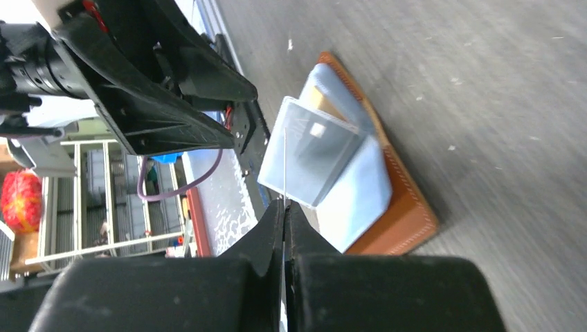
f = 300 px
**Question:** Can you tell how far the point at <379, 90> is from the camera (cm)?
**Answer:** 19.6 cm

**Question:** Which object lies further away from the lens, the point at <125, 164> or the point at <155, 145>?
**Answer:** the point at <125, 164>

**Question:** Estimate the distance between the camera and the point at <55, 238>. I need it in cm.
**Answer:** 320.7 cm

